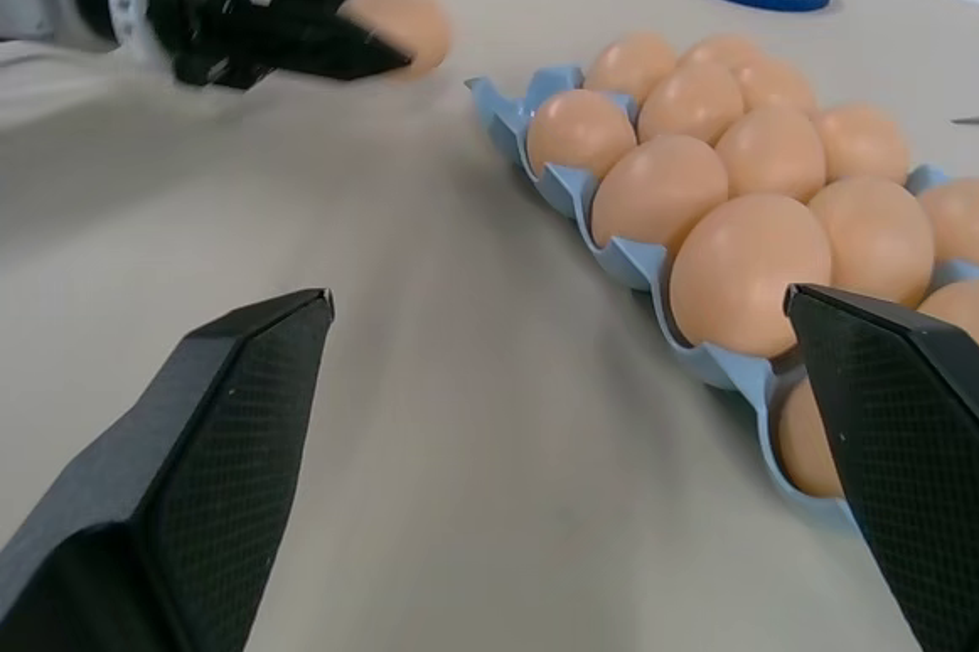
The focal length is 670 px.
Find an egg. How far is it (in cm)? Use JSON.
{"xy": [762, 243], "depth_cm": 18.9}
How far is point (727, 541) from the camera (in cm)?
16.5
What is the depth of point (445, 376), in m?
0.202
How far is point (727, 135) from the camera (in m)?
0.255
